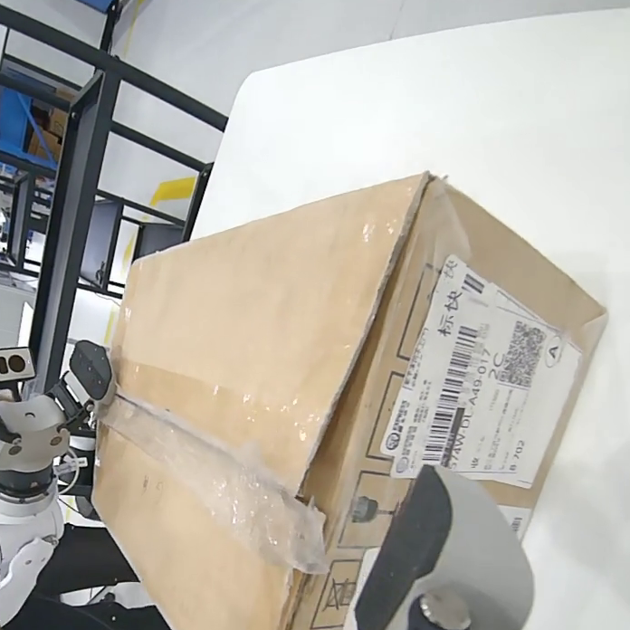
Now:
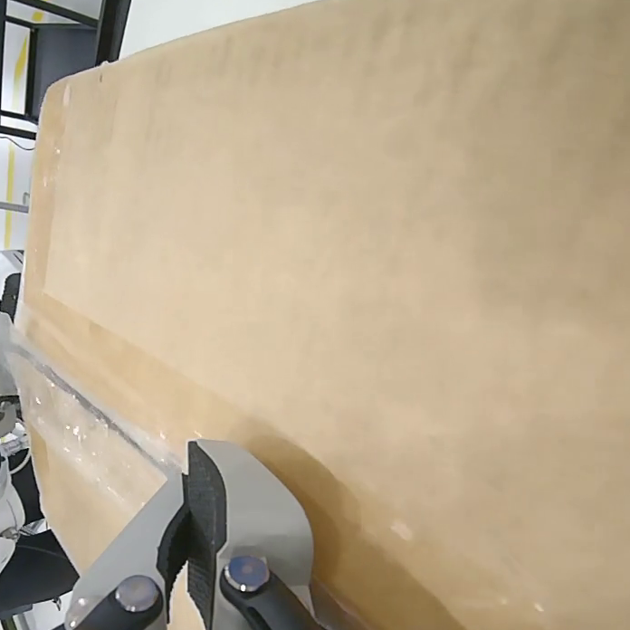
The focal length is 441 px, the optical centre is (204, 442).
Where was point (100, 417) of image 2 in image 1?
[133, 410]
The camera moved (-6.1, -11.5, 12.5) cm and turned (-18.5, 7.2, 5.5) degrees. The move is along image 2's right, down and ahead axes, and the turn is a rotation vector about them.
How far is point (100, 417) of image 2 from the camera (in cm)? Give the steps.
Same point in image 1: (133, 410)
Lens distortion: small
Without the rotation = (133, 410) rotated by (18.5, -7.2, -5.5) degrees = (56, 266)
Shift in y = 266 - 417 = -151 px
Pixels from centre = 266 - 442 = -176 px
Depth = (focal length * move down - pixels from centre * move ahead) / shift = (441 * (-11.5) - (-176) * 12.5) / (-151) = (-5071.5 - (-2200)) / (-151) = -2871.5 / (-151) = 19.0 cm
